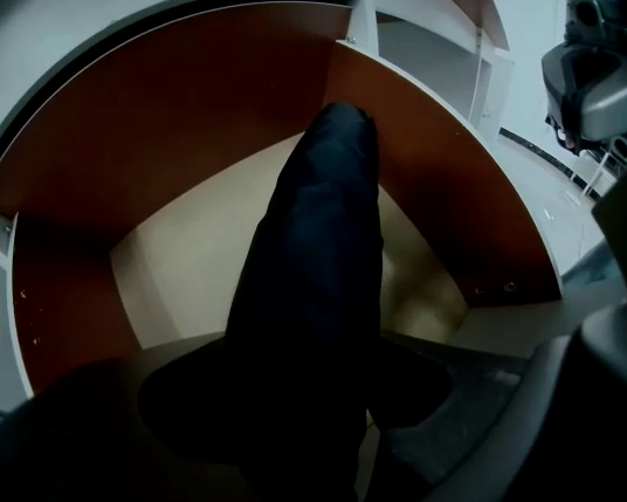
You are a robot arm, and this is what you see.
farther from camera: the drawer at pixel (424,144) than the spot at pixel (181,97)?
yep
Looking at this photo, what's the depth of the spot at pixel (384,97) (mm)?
About 108 millimeters from the camera.
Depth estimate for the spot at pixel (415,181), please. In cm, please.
The spot at pixel (415,181) sits about 14.0 centimeters away.
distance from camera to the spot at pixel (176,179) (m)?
Its depth is about 0.128 meters.
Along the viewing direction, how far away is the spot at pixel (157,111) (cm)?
The camera is 7.2 centimeters from the spot at pixel (157,111).
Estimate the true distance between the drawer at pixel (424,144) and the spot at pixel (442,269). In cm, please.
Straight line: 12.4 centimeters.
